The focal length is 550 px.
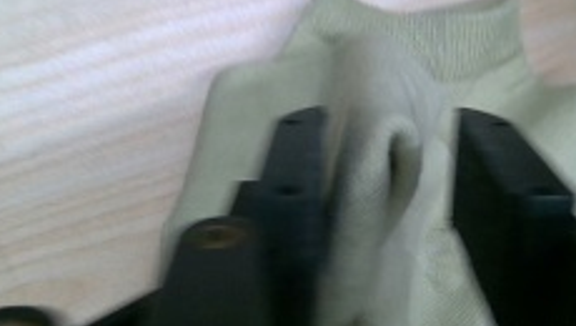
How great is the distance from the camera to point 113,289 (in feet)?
0.49

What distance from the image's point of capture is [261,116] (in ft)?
0.48

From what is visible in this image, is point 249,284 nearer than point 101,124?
Yes

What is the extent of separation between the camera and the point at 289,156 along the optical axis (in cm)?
8.9

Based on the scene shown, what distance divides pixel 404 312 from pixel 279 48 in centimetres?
8.1

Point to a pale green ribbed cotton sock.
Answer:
(411,231)

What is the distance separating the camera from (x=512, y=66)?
0.516ft

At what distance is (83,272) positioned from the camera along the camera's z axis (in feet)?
0.49

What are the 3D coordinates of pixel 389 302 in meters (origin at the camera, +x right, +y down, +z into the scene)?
(0.023, 0.031, 0.121)

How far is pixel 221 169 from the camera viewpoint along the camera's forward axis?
144 mm

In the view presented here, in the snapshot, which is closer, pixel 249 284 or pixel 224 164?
pixel 249 284

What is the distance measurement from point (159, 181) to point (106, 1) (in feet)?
0.17

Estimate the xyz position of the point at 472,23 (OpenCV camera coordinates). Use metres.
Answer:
(0.052, -0.039, 0.147)

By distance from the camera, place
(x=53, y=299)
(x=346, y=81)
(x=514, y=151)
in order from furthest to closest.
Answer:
(x=53, y=299)
(x=346, y=81)
(x=514, y=151)

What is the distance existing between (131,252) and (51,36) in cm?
6.2

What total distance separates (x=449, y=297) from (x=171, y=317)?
94 mm

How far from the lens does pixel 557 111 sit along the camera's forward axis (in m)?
0.14

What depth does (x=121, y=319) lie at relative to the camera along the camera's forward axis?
0.07 m
